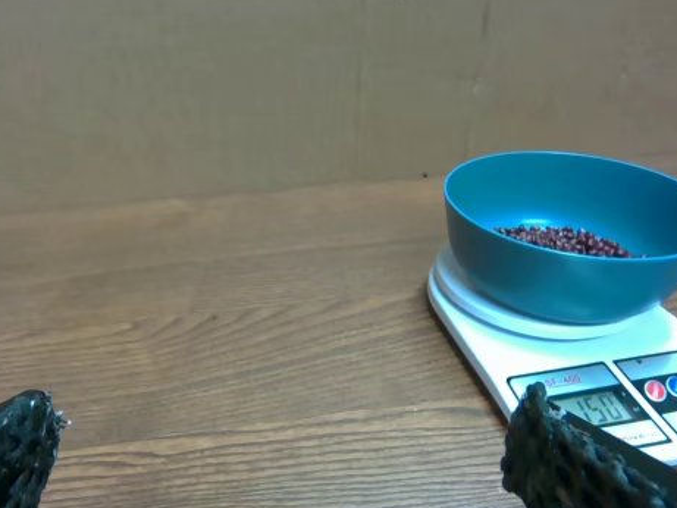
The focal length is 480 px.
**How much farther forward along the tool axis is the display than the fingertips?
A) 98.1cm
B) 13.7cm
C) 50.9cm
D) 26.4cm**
B

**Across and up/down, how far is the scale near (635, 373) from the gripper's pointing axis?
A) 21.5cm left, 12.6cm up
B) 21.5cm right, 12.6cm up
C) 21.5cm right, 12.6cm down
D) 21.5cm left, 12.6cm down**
C

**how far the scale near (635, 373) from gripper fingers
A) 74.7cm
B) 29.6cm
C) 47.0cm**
B

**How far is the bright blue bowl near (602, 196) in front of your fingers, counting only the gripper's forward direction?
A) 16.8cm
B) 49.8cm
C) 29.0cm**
C

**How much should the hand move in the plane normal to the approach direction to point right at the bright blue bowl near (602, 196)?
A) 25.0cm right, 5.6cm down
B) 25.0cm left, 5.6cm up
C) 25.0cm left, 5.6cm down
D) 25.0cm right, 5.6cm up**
A

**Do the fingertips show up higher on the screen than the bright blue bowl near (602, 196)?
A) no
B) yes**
A

